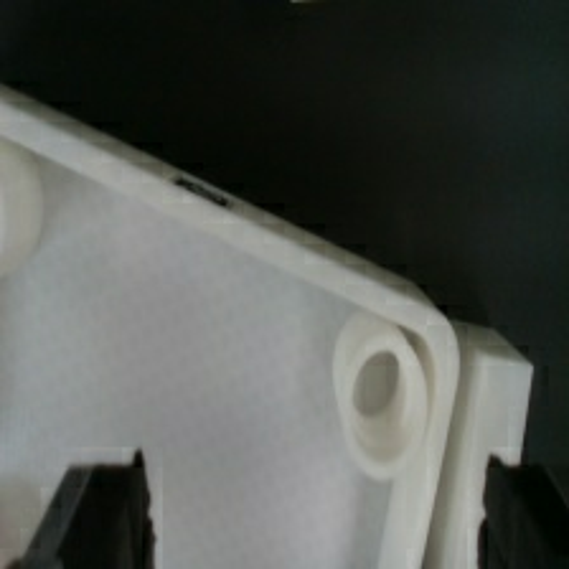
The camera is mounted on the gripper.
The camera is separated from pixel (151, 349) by 0.179 m.
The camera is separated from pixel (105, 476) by 0.078 m.
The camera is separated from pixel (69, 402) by 0.182 m.
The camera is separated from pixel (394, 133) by 0.174 m.
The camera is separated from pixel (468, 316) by 0.184 m.
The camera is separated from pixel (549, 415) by 0.190 m.
